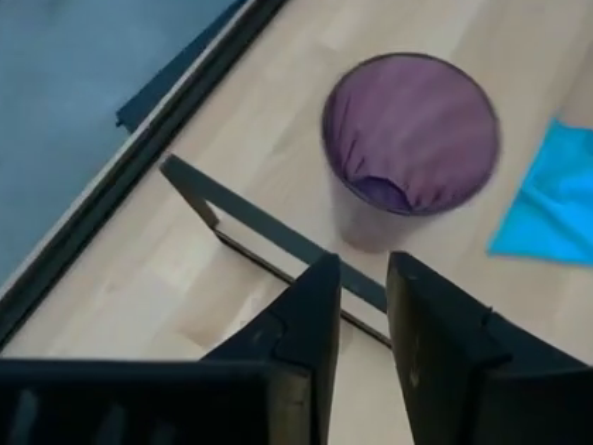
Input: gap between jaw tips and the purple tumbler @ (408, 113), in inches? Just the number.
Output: 7.2
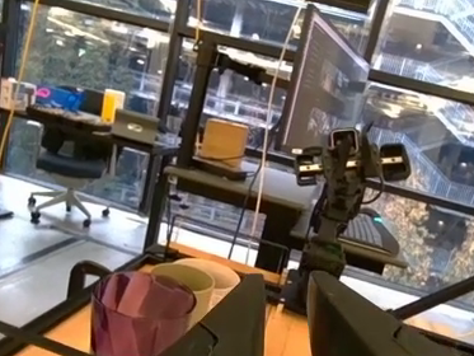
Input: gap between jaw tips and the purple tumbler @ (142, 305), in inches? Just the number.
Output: 12.4
